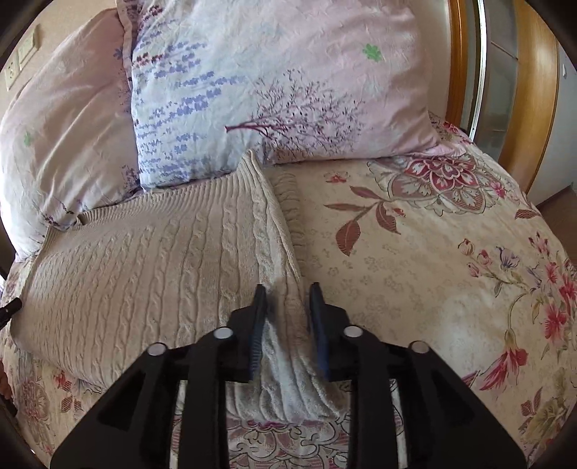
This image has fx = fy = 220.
Prompt: Check whether the distance from the camera to pixel (109, 261) is below 80 mm.
Response: no

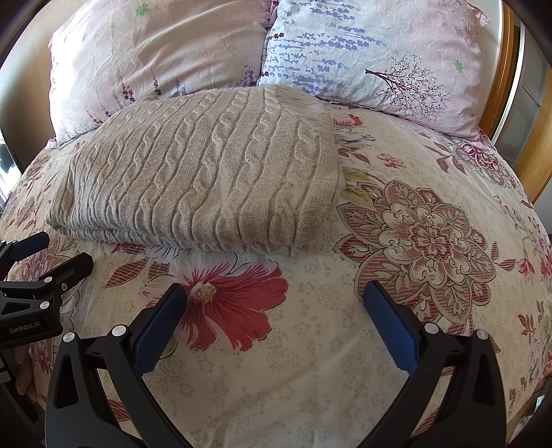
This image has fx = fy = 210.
Prompt: Check whether the distance from the camera to pixel (258, 160) is below 200 mm.
Response: yes

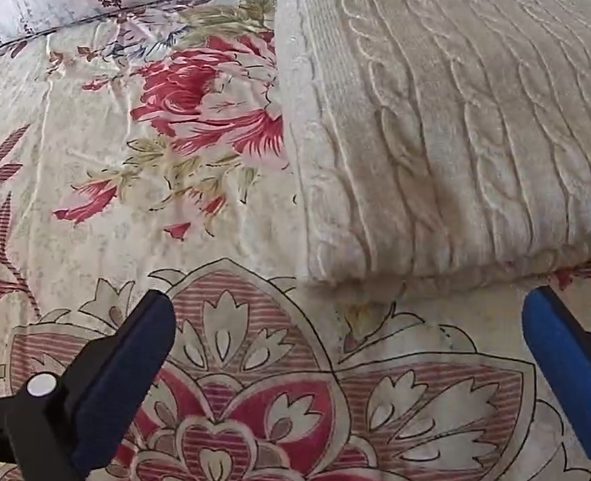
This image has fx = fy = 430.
Prompt: Check whether the distance from the camera to pixel (69, 401) is below 100 mm.
Response: yes

